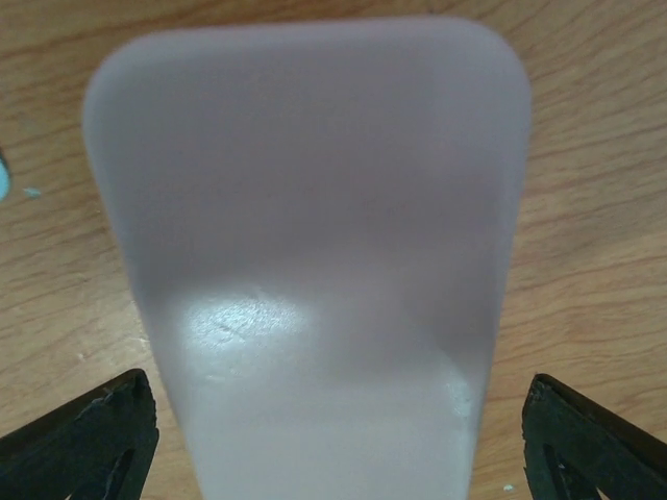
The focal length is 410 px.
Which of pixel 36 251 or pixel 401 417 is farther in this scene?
pixel 401 417

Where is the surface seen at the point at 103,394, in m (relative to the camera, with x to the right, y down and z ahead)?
(-0.044, 0.028, 0.078)

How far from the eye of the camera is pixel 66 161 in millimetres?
89

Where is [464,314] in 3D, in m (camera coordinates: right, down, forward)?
(0.036, 0.018, 0.113)

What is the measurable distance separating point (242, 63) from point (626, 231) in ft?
0.338

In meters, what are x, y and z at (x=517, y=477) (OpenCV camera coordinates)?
(0.070, 0.087, 0.153)

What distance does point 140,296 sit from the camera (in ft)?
0.348

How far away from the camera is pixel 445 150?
0.093m

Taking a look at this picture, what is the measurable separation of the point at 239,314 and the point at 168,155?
0.043 m

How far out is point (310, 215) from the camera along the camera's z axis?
96 millimetres

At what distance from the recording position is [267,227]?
3.83 inches

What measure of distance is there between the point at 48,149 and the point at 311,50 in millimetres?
61

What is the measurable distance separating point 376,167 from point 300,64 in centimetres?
2.7

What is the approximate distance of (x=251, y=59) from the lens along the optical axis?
3.21 inches

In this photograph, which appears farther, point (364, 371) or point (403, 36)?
point (364, 371)

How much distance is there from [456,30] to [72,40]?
0.249 ft

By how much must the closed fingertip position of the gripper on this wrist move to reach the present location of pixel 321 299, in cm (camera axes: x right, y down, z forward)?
(-0.5, -1.9, 1.1)

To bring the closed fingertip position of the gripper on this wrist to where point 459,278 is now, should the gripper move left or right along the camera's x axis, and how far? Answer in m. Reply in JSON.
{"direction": "right", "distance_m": 0.032}

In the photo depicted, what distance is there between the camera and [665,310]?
118 millimetres

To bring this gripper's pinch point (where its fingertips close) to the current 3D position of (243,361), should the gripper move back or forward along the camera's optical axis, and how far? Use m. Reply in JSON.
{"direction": "forward", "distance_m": 0.019}

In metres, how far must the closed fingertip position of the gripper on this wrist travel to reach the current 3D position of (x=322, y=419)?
0.036

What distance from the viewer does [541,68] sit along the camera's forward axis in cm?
8.5

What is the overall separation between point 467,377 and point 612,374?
5.0 cm

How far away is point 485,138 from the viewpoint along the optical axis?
0.093 metres
